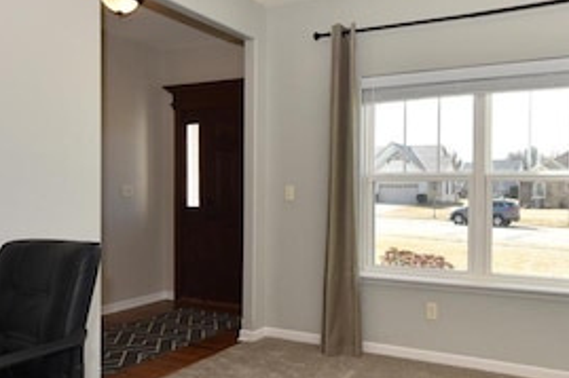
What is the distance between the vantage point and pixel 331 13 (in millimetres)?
3883

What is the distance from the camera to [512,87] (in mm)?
3078

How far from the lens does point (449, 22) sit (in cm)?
331

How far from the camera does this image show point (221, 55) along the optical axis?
17.5ft

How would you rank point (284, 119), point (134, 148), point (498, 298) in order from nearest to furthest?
point (498, 298) < point (284, 119) < point (134, 148)

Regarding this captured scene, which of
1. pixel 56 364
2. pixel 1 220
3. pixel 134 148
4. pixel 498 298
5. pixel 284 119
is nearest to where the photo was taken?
pixel 56 364

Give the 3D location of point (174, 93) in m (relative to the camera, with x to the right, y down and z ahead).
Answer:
(-1.05, -1.01, 5.62)

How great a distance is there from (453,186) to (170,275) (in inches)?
139

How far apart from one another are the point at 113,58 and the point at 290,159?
7.69ft

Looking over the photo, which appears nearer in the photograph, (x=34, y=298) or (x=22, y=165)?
(x=34, y=298)

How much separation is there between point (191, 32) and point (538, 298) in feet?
13.0

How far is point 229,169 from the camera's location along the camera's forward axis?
17.4 feet

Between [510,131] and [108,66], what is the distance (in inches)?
152

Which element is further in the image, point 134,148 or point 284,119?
point 134,148

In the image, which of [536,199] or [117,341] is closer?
[536,199]

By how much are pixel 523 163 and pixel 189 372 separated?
104 inches

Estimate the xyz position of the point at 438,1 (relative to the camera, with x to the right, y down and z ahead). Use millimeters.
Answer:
(1116, -1329, 3367)

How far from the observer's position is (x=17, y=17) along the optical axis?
106 inches

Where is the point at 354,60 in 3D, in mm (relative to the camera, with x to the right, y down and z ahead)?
(558, -953, 3652)

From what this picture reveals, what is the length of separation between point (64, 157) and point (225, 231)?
255cm

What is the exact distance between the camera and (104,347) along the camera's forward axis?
4.19 meters

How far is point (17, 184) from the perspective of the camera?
271 centimetres

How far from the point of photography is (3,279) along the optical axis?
230 centimetres
